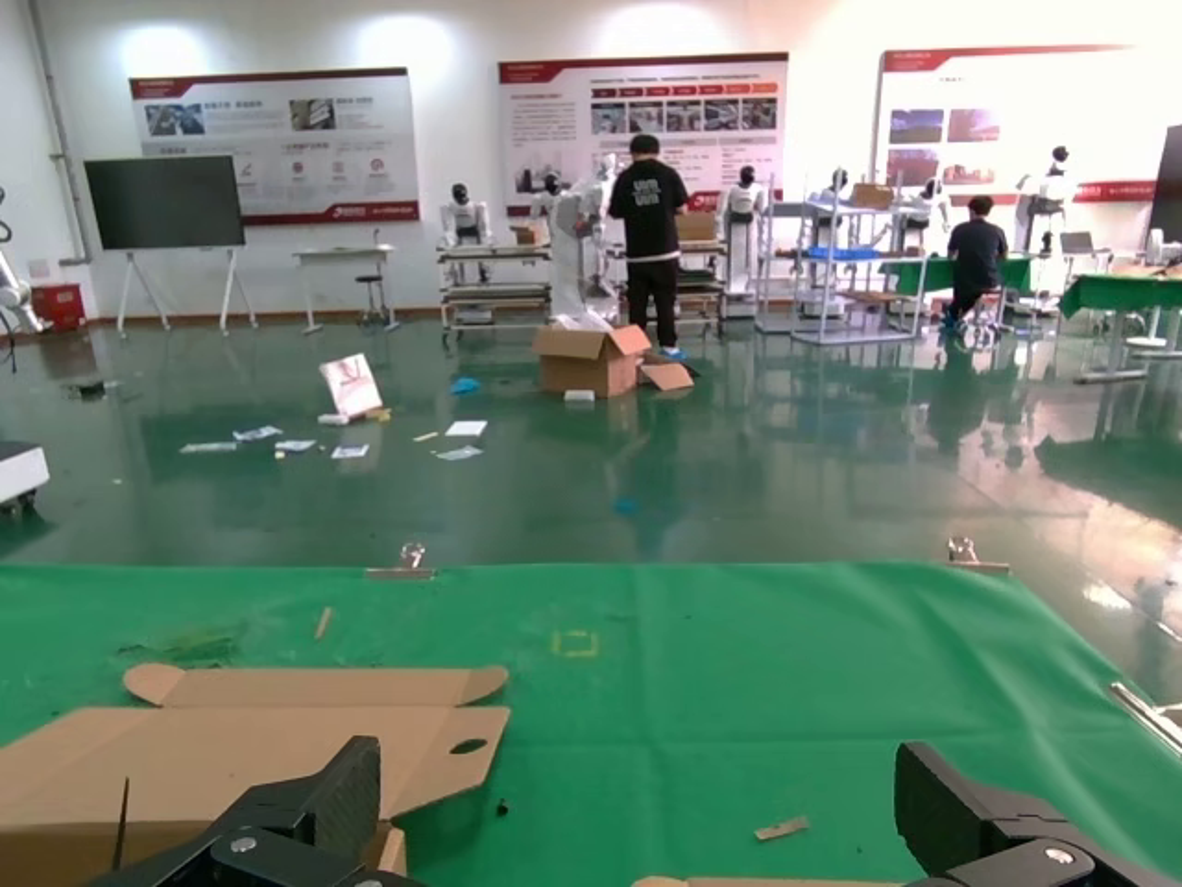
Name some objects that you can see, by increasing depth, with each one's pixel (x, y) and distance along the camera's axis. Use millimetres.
1. small cardboard scrap: [796, 825]; 437 mm
2. open cardboard box: [213, 736]; 500 mm
3. small cardboard scrap: [353, 388]; 4038 mm
4. open cardboard box: [603, 363]; 4339 mm
5. white humanoid robot: [578, 254]; 5889 mm
6. white humanoid robot: [1040, 209]; 6514 mm
7. white humanoid robot: [915, 228]; 6545 mm
8. red box: [61, 305]; 6648 mm
9. wall poster board: [979, 121]; 6707 mm
10. black display screen: [174, 202]; 6741 mm
11. wall poster board: [335, 146]; 6881 mm
12. white humanoid robot: [741, 213]; 6936 mm
13. wall poster board: [713, 117]; 7116 mm
14. white humanoid robot: [466, 222]; 7239 mm

